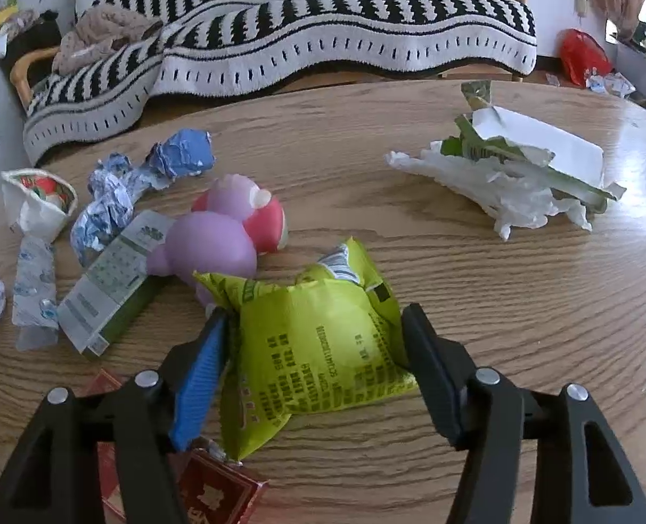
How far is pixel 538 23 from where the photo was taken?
121.5 cm

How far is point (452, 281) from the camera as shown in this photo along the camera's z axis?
0.515 ft

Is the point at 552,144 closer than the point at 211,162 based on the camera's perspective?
Yes

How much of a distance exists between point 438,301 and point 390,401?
54mm

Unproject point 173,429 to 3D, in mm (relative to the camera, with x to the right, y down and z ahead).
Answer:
(-34, 40, 63)

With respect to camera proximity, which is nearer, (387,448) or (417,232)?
(387,448)

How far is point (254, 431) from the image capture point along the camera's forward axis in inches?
3.80

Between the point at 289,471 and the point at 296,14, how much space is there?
2.799 ft

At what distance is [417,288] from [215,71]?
29.41 inches

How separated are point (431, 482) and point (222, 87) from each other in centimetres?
82.1

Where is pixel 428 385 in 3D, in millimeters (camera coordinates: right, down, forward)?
(30, 35, 84)

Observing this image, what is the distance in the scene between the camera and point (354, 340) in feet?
0.336

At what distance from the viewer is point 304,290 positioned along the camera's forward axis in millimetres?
103

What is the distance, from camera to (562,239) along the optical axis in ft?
0.532

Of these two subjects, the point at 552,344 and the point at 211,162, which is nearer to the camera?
the point at 552,344

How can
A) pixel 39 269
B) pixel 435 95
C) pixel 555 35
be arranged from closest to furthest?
pixel 39 269
pixel 435 95
pixel 555 35

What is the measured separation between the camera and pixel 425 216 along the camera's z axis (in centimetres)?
18.7

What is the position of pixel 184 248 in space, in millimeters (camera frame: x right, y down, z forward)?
(-67, -6, 148)

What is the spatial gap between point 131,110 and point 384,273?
0.848m

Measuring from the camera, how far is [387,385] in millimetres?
104

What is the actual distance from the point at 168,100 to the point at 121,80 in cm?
16.2

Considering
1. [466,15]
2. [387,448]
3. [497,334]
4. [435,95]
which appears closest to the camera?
[387,448]

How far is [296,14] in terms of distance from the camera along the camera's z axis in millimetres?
624
